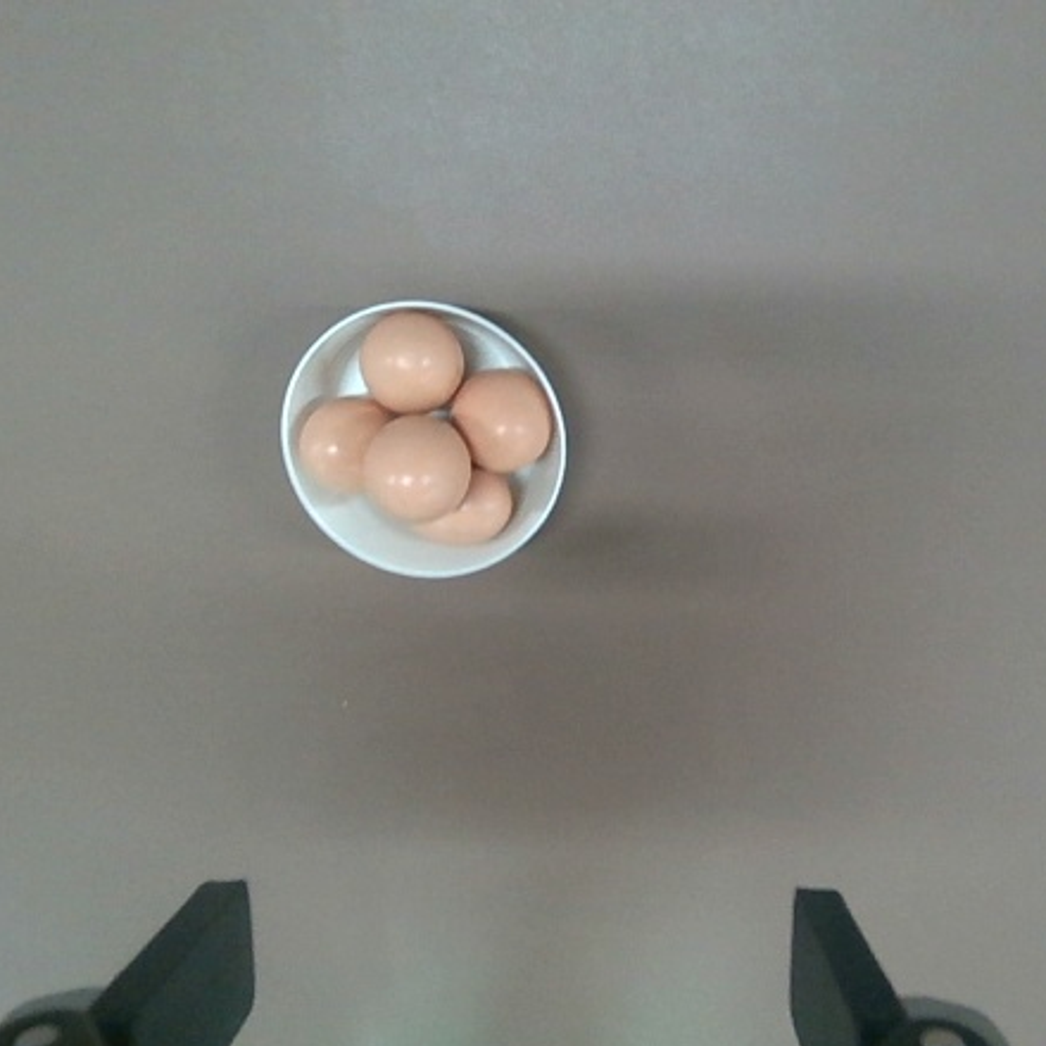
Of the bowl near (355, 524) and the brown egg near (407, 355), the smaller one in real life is the brown egg.
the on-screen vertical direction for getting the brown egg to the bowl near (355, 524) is down
